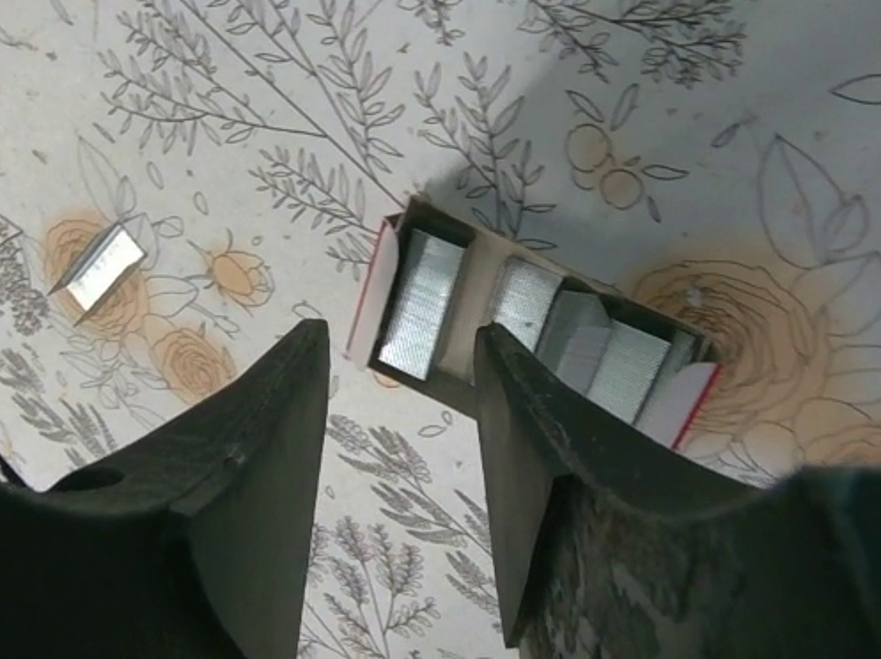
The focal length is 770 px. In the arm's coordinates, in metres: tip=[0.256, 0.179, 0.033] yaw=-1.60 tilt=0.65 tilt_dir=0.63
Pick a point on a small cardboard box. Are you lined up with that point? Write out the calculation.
Small cardboard box: at (421, 225)
Where the gripper would land, going straight down: (447, 289)
Gap right in the image ≈ -0.008 m
Gap up in the image ≈ 0.012 m
Image right, in the arm's axes = (cos(yaw), sin(yaw)) = (cos(-1.60), sin(-1.60)) = (-0.029, -1.000)
Image up, in the arm's axes = (-sin(yaw), cos(yaw)) = (1.000, -0.029)
Move = gap right × image right + gap up × image up = -0.008 × (-0.029, -1.000) + 0.012 × (1.000, -0.029) = (0.012, 0.008) m
Goal = tip + move = (0.256, 0.179) + (0.012, 0.008) = (0.268, 0.187) m
Length of the move = √(0.012² + 0.008²) = 0.014 m
Lined up (within 0.02 m)? 0.014 < 0.02, so yes
